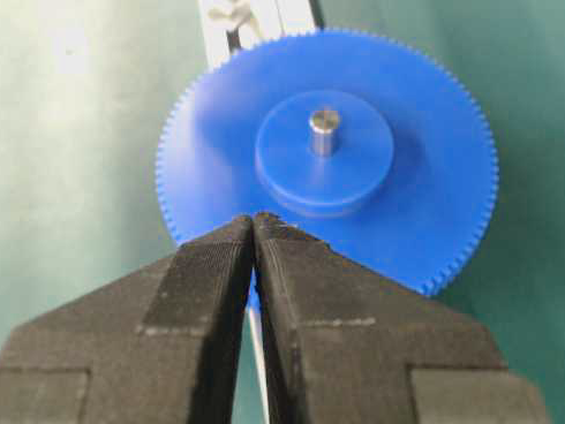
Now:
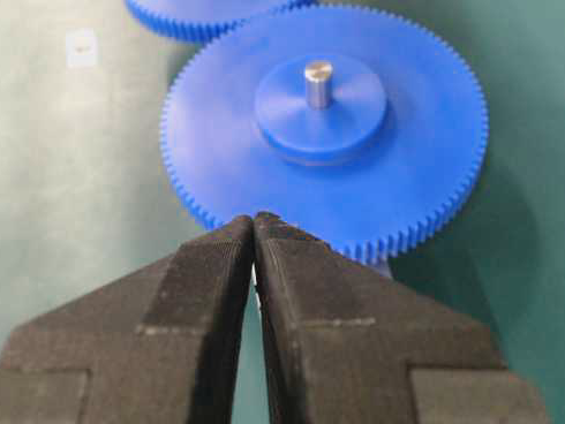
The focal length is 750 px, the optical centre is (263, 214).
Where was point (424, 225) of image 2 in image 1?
[430, 287]
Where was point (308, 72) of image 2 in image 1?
[314, 120]
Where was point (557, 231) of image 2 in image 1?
[561, 279]
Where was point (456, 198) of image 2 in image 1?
[462, 259]
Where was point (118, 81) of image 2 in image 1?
[110, 91]
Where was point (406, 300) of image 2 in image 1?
on the gripper
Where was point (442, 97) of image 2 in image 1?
[451, 143]
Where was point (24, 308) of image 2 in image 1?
hidden
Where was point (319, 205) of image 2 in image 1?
hidden
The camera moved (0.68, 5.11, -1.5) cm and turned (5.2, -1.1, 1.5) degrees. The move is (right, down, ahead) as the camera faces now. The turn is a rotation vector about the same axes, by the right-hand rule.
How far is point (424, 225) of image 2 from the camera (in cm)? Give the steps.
In image 1: (430, 287)
Lens distortion: small
Without the rotation = (430, 287) rotated by (-5.2, 1.1, -1.5) degrees = (450, 352)
Disparity in y = 352 − 225 = 127 px
Pixels from centre = 352 − 214 = 138 px
Depth = (focal length × move down − pixels from centre × move ahead) / disparity = (750 × 5.11 − 138 × (-1.5)) / 127 = (3832.5 − (-207)) / 127 = 4039.5 / 127 = 31.8 cm
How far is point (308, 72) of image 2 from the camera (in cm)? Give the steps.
In image 1: (314, 120)
Lens distortion: small
Without the rotation = (314, 120) rotated by (-5.2, 1.1, -1.5) degrees = (326, 187)
Disparity in y = 187 − 72 = 115 px
Pixels from centre = 187 − 214 = -27 px
Depth = (focal length × move down − pixels from centre × move ahead) / disparity = (750 × 5.11 − (-27) × (-1.5)) / 115 = (3832.5 − 40.5) / 115 = 3792 / 115 = 33.0 cm
